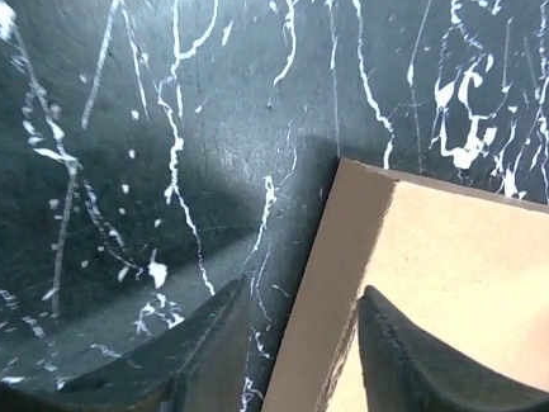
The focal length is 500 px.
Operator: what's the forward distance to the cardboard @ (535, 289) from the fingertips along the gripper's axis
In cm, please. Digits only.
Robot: 3.7
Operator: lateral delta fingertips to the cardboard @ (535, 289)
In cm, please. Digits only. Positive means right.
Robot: +9.9
